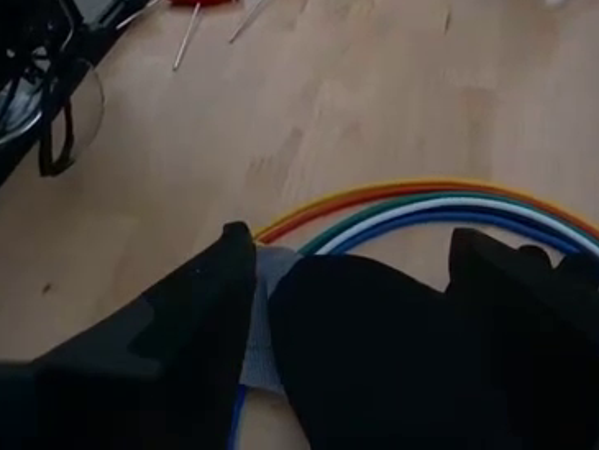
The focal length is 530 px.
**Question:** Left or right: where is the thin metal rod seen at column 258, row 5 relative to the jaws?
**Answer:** Left

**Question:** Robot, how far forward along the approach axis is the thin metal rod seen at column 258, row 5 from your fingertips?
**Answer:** Approx. 17.1 in

